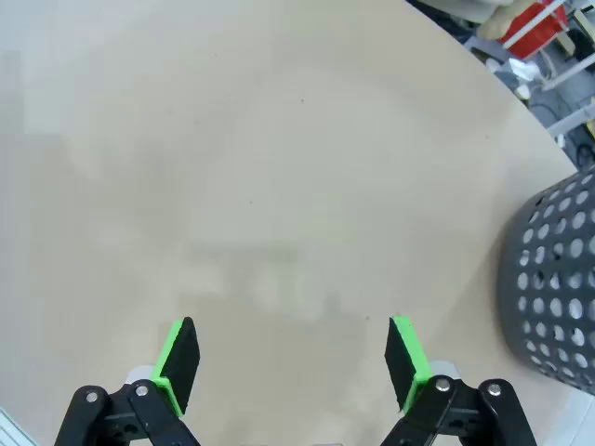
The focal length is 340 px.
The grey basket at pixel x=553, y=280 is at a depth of 0.203 meters.
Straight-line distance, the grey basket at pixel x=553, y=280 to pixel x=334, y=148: 0.206 meters.
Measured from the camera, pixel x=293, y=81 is 0.270 meters away.
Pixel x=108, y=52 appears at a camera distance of 0.242 meters.
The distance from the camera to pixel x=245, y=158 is 0.254 meters.
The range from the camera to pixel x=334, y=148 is 0.269 meters.
